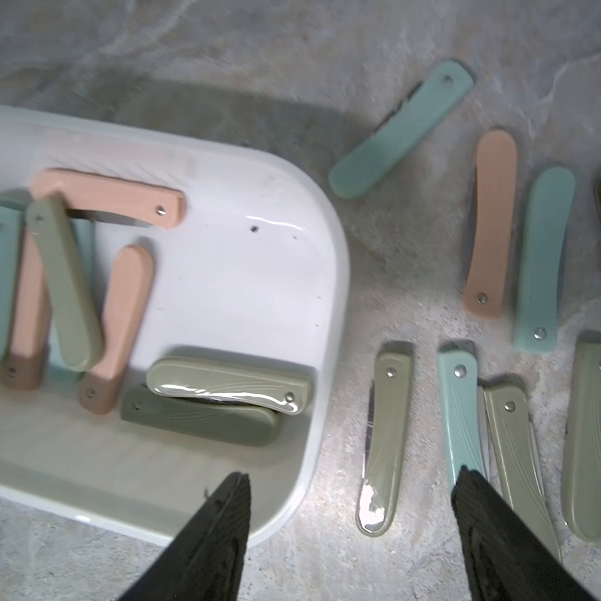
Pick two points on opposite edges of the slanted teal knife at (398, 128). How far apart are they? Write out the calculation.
Actual span ≈ 2.3 cm
Edge pixels: (388, 118), (416, 146)
Span in pixels = √((416 - 388)² + (146 - 118)²) = 40 px
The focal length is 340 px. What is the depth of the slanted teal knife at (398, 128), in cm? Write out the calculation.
Distance = focal length × actual span / span in pixels = 340 × 2.3 / 40 = 19.5 cm
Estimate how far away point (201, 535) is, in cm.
7.1
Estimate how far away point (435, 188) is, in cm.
20.1
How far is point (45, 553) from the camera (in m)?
0.222
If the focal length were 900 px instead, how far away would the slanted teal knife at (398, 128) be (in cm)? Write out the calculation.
Distance = focal length × actual span / span in pixels = 900 × 2.3 / 40 = 51.8 cm
